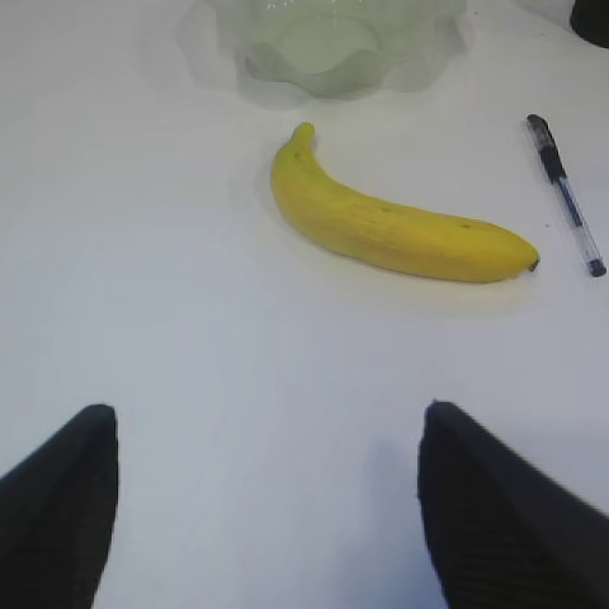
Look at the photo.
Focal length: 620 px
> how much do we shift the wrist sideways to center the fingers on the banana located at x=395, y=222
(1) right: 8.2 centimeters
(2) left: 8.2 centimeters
(1)
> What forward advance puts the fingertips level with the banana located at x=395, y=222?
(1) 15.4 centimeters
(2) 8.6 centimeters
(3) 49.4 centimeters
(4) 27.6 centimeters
(4)
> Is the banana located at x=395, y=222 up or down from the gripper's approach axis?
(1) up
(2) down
(2)
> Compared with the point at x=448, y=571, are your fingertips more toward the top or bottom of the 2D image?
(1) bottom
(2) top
(2)
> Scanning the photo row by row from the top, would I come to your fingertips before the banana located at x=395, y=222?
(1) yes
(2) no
(2)
